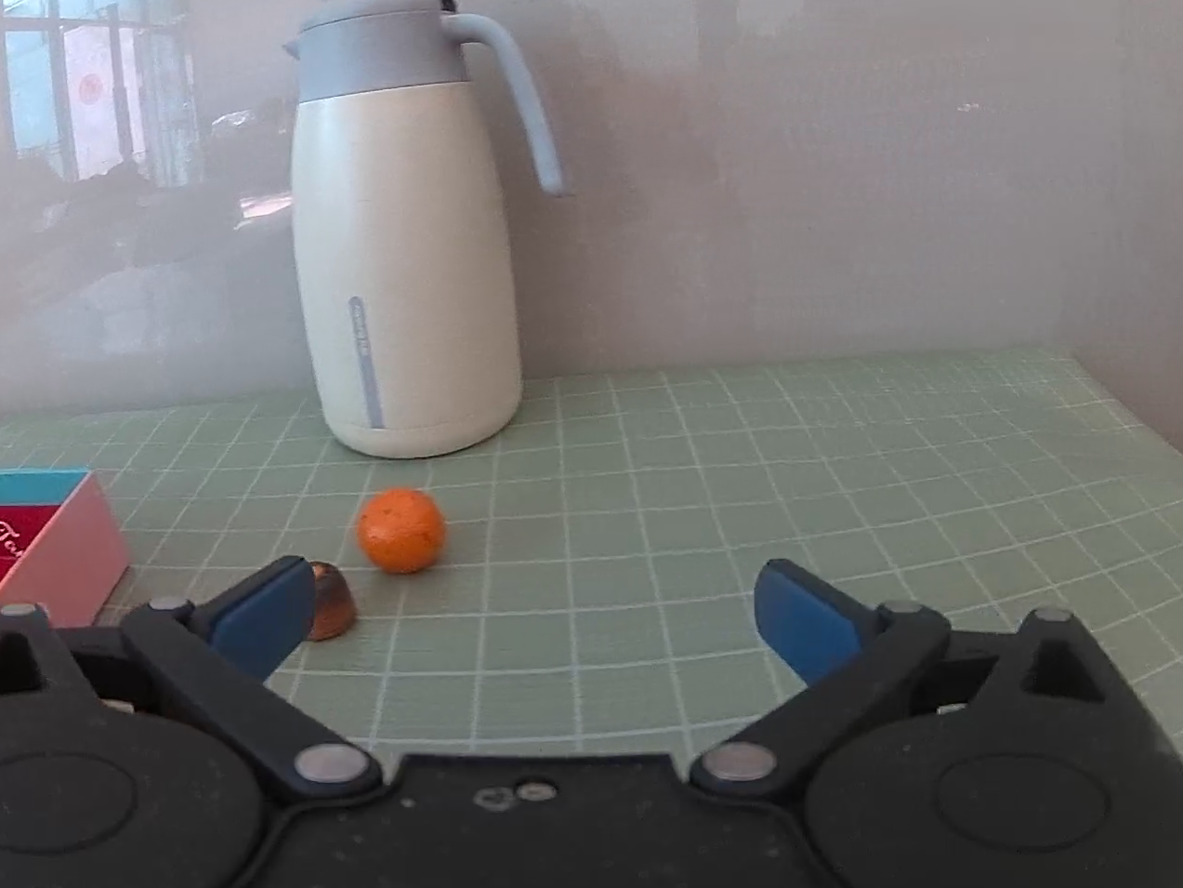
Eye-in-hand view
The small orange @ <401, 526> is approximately 4.0 cm in width.
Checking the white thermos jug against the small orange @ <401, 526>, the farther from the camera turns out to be the white thermos jug.
